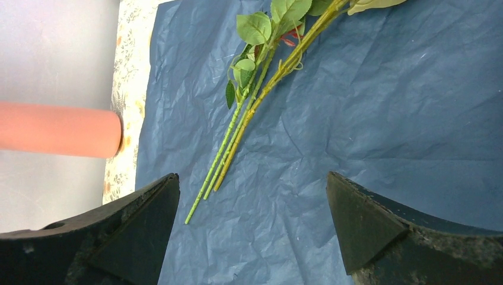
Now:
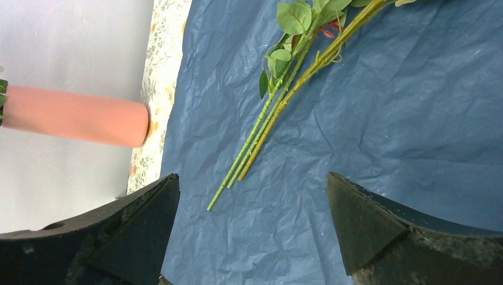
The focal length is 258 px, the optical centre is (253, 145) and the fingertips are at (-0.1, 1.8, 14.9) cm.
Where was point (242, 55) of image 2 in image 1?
[209, 66]
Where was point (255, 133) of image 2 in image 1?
[227, 142]
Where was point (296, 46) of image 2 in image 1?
[260, 56]
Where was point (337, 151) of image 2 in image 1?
[306, 155]
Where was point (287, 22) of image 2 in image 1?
[248, 33]
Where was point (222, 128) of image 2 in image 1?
[194, 139]
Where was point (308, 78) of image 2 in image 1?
[273, 85]
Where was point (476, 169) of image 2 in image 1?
[430, 165]
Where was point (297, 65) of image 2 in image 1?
[262, 74]
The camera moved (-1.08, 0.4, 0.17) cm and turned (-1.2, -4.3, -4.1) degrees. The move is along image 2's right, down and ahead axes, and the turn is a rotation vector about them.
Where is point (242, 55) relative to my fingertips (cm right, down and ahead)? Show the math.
Same point in image 1: (209, 66)
Lens distortion: small
Without the rotation = (209, 66) rotated by (1.2, 4.3, 4.1) degrees = (234, 59)
Parallax in x = 234 - 242 = -8 px, too small to triangulate
Depth: about 36.9 cm
Right of the camera = (x - centre x) * depth / focal length = (242 - 253) * 36.9 / 258 = -1.6 cm
Down from the camera = (y - centre y) * depth / focal length = (55 - 145) * 36.9 / 258 = -12.9 cm
Offset = (right, down, depth) - fingertips = (-1.6, -12.9, 36.9) - (-0.1, 1.8, 14.9) = (-1.5, -14.7, 22.0) cm
Would closing now pinch that exact spot? no
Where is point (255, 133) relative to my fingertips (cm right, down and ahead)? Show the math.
Same point in image 1: (227, 142)
Lens distortion: small
Without the rotation = (227, 142) rotated by (1.2, 4.3, 4.1) degrees = (247, 135)
Parallax in x = 247 - 255 = -8 px, too small to triangulate
Depth: about 33.5 cm
Right of the camera = (x - centre x) * depth / focal length = (255 - 253) * 33.5 / 258 = 0.3 cm
Down from the camera = (y - centre y) * depth / focal length = (133 - 145) * 33.5 / 258 = -1.6 cm
Offset = (right, down, depth) - fingertips = (0.3, -1.6, 33.5) - (-0.1, 1.8, 14.9) = (0.4, -3.4, 18.6) cm
Would closing now pinch that exact spot? no
